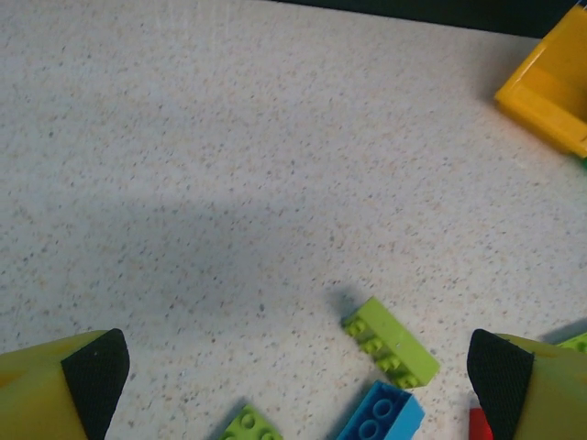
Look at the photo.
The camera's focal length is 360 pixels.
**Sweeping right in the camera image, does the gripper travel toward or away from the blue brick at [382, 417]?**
toward

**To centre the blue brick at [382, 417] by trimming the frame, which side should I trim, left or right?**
left

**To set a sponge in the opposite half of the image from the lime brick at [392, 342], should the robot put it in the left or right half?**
left

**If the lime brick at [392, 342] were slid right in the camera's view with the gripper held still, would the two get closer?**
no

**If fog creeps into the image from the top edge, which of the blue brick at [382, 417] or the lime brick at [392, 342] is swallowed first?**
the lime brick

